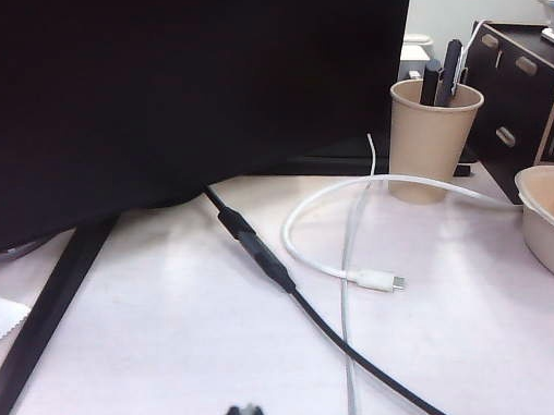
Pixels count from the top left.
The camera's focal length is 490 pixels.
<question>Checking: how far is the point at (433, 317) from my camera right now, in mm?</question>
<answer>316mm or so.</answer>
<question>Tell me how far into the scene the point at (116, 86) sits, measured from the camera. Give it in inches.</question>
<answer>Looks like 11.3in.</answer>
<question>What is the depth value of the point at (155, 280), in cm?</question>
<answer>It's about 34.6cm away.</answer>
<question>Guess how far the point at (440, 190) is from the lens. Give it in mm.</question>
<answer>434mm or so.</answer>
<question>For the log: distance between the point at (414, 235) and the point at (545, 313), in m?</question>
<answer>~0.112m</answer>
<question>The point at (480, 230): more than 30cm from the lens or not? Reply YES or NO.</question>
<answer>YES.</answer>
